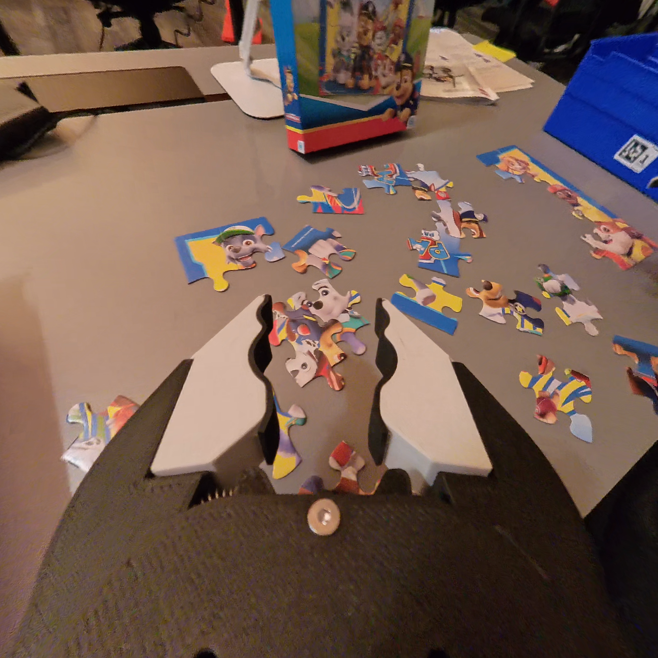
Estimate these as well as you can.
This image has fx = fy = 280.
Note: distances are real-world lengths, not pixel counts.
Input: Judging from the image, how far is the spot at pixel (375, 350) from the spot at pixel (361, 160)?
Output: 0.265 metres
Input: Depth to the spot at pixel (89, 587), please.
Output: 0.045 metres
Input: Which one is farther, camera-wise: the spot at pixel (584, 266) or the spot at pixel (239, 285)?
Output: the spot at pixel (584, 266)
